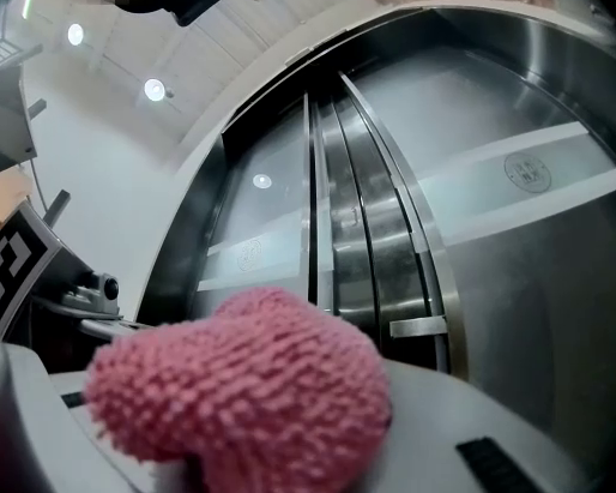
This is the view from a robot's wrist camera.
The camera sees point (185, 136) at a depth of 354 cm.
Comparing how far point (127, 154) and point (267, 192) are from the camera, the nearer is point (267, 192).
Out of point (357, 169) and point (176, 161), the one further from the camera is point (176, 161).
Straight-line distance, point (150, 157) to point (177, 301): 410 cm.
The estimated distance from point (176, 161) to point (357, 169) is 461 cm.
